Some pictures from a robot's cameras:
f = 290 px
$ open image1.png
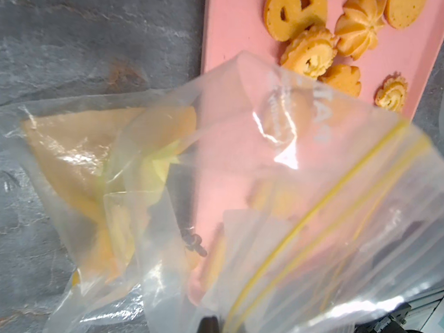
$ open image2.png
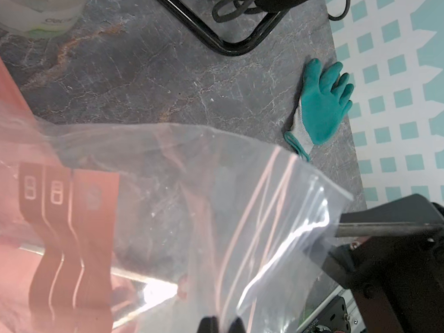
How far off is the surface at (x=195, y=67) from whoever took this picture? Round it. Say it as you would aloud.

thirty-seven centimetres

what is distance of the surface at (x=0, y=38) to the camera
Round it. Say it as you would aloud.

twenty-four centimetres

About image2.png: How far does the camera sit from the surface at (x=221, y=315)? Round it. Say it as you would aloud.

nine centimetres

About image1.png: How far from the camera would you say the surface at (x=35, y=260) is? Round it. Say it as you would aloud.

seventeen centimetres

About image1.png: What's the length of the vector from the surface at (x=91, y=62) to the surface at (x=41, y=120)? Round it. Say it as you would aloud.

four centimetres

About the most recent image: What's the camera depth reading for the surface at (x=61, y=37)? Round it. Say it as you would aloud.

twenty-seven centimetres

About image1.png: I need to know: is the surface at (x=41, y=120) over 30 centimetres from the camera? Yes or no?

no

